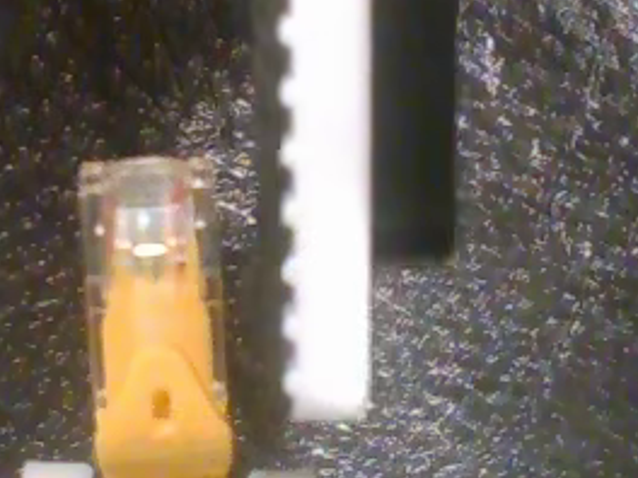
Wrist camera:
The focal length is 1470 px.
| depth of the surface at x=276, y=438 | 41 centimetres. |
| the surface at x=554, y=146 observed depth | 42 centimetres. |
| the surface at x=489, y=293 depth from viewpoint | 42 centimetres. |
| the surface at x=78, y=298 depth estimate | 40 centimetres. |
